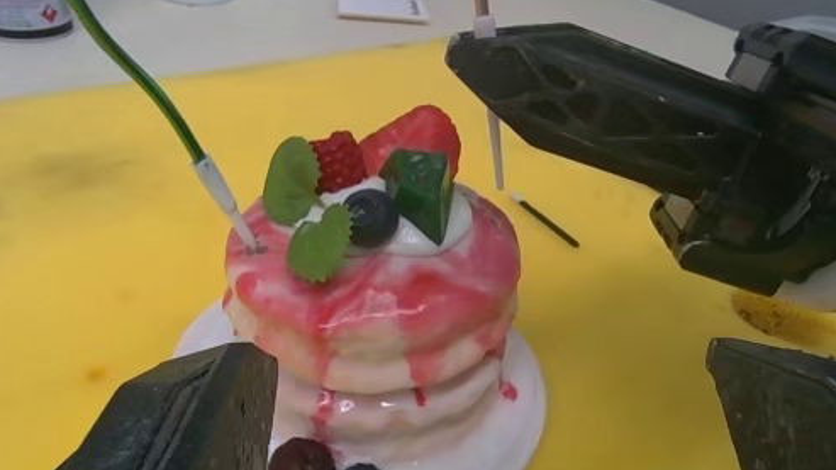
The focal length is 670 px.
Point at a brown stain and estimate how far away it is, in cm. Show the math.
Position in the image: (779, 318)
Edge pixels: (731, 302), (830, 337)
Size in pixels = √((830 - 731)² + (337 - 302)²) = 105 px
True size ≈ 4.3 cm
Depth = focal length · true size / size in pixels = 670 · 4.3 / 105 = 27.4 cm
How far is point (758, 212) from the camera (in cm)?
15.2
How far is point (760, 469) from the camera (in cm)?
8.7
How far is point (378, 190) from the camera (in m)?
0.170
